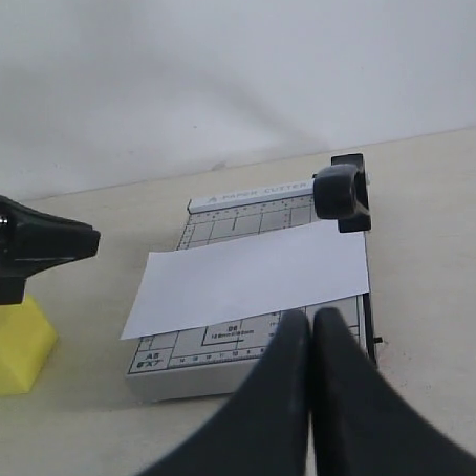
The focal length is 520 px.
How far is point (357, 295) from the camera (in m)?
0.397
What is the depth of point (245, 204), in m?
0.545
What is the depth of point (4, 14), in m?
0.595
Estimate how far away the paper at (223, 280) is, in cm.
45.8
